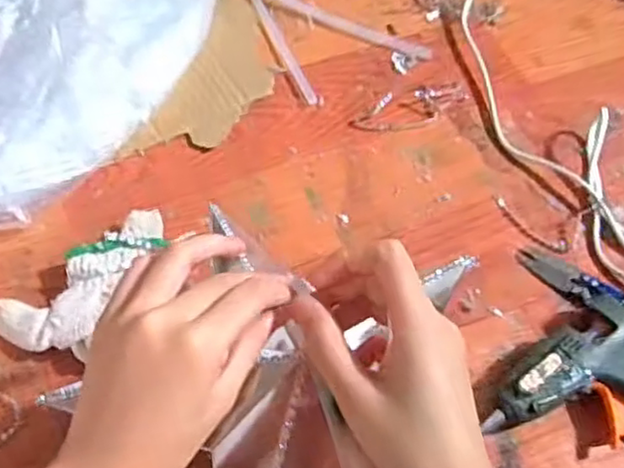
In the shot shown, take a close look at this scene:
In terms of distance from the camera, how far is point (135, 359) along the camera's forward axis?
27.0 cm

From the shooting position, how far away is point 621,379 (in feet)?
1.387

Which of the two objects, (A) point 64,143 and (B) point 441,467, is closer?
(B) point 441,467

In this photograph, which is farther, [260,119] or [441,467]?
[260,119]

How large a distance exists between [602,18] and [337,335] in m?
0.496

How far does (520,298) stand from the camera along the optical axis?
48.3 centimetres

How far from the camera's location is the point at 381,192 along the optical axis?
0.529 meters

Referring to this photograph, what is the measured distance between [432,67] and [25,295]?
0.383 metres

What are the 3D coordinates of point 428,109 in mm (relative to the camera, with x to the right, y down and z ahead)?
(93, -96, 577)

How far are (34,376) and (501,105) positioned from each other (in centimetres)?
43.0

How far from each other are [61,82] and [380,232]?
260 mm

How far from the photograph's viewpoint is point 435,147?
1.823ft

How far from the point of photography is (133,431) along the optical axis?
26.4 centimetres

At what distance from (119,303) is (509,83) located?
16.79 inches

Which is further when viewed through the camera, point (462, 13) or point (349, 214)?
point (462, 13)

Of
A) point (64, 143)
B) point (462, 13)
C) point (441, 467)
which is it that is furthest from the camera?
point (462, 13)

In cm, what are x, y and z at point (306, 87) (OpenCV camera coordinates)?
(-0.6, -11.8, 58.7)

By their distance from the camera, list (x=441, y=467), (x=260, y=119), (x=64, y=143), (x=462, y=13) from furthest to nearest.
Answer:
1. (x=462, y=13)
2. (x=260, y=119)
3. (x=64, y=143)
4. (x=441, y=467)

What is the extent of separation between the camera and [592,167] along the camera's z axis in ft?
1.792

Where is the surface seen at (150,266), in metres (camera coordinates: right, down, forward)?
(-0.075, 0.016, 0.305)

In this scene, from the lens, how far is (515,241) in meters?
0.511

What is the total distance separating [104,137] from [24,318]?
0.506 ft

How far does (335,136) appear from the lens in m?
0.559
